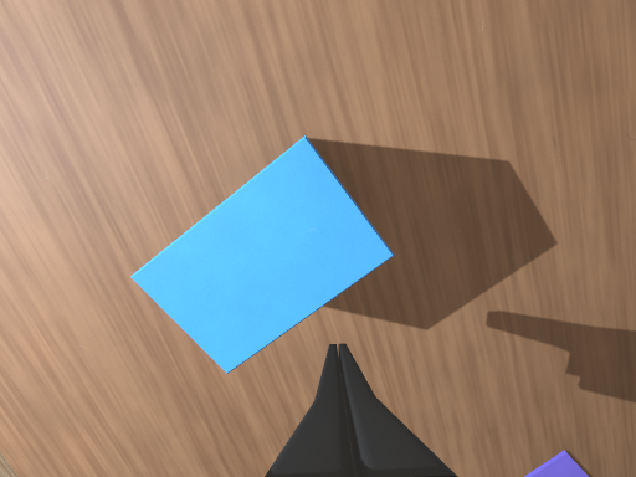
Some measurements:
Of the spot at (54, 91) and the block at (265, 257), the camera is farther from the spot at (54, 91).
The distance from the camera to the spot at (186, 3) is 181 mm.
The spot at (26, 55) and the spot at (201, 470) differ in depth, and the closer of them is the spot at (26, 55).
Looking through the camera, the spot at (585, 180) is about 212 mm away.
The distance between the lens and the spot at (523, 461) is 271 mm.
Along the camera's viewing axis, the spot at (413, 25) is 187 mm out.
